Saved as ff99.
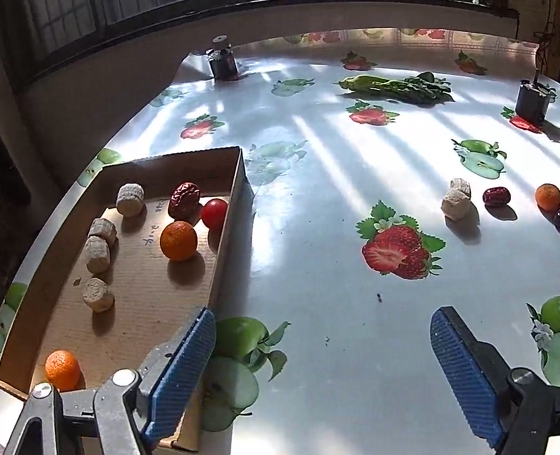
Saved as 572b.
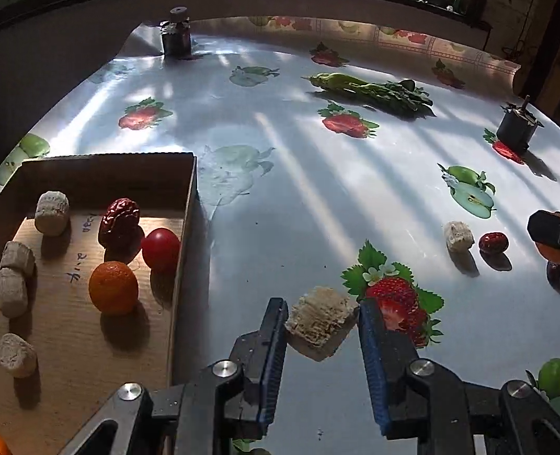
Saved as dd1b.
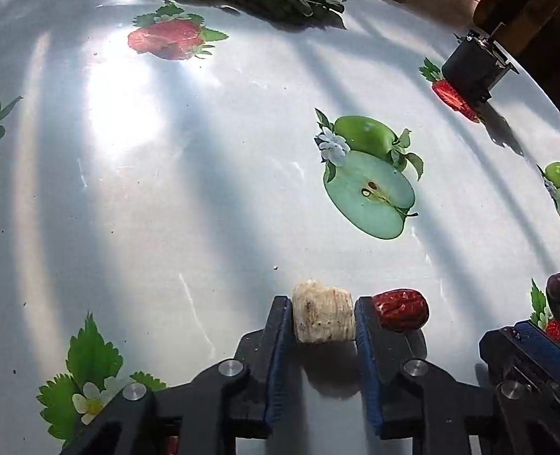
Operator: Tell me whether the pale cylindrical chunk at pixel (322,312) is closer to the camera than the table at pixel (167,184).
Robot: Yes.
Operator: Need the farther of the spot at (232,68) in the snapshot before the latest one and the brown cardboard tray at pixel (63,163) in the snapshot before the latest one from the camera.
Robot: The spot at (232,68) in the snapshot before the latest one.
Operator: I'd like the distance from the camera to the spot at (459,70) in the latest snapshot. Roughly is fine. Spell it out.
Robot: Two hundred sixty-seven millimetres.
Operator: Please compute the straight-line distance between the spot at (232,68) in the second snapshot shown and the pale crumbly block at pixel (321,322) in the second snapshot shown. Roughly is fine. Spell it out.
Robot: Five hundred eight millimetres.
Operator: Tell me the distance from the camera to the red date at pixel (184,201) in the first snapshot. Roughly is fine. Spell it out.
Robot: Three hundred twenty-four millimetres.
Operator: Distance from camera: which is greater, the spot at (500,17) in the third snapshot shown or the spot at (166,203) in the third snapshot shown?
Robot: The spot at (500,17) in the third snapshot shown.
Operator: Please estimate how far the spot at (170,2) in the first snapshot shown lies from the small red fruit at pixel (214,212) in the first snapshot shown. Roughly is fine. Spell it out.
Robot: One thousand five hundred seventy-one millimetres.
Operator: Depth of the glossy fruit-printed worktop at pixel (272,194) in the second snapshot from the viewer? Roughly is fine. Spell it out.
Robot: Two hundred ninety-two millimetres.
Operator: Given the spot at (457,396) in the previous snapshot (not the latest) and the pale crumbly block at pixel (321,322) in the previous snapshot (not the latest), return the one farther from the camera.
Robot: The pale crumbly block at pixel (321,322) in the previous snapshot (not the latest).
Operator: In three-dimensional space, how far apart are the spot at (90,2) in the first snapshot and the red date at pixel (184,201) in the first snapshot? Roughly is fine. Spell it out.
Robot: One thousand six hundred eighty-three millimetres.
